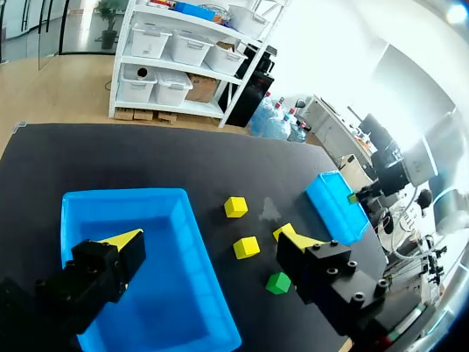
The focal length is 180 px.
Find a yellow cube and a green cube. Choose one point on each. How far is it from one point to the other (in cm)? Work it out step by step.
Yellow cube: at (235, 205), depth ≈ 32.7 cm
Green cube: at (278, 284), depth ≈ 24.5 cm
Gap across the image ≈ 14.2 cm
Depth gap = 32.7 - 24.5 = 8.2 cm
Distance = √(gap across the image² + depth gap²) = √(14.2² + 8.2²) = 16.4 cm
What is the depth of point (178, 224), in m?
0.259
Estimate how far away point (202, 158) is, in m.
0.416
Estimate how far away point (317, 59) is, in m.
2.230
